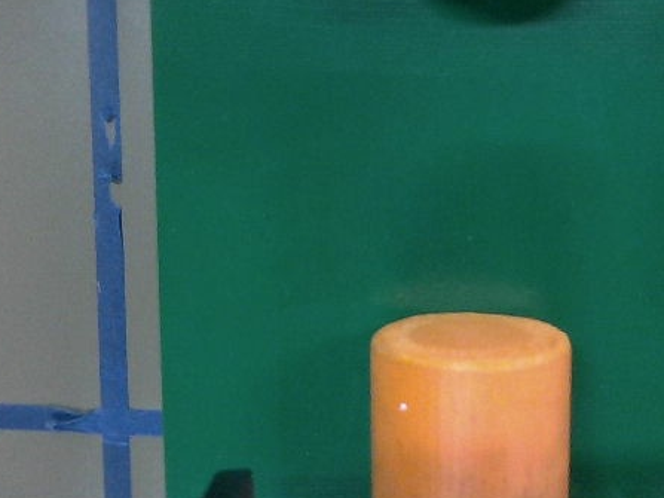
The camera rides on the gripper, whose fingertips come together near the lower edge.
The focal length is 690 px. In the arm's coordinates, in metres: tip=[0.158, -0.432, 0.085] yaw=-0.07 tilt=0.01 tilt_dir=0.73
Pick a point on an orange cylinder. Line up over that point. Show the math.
Orange cylinder: at (473, 442)
Going straight down, the gripper lands at: (460, 487)
Offset right in the image ≈ 0.001 m
Offset up in the image ≈ 0.018 m
Image right, in the arm's axes = (cos(yaw), sin(yaw)) = (cos(-0.07), sin(-0.07)) = (0.998, -0.070)
Image up, in the arm's axes = (-sin(yaw), cos(yaw)) = (0.070, 0.998)
Move = offset right × image right + offset up × image up = 0.001 × (0.998, -0.070) + 0.018 × (0.070, 0.998) = (0.002, 0.018) m
New position = tip + move = (0.158, -0.432) + (0.002, 0.018) = (0.160, -0.414) m
Distance to move = √(0.002² + 0.018²) = 0.018 m
Lined up before moving (within 0.02 m)? 0.018 < 0.02, so yes
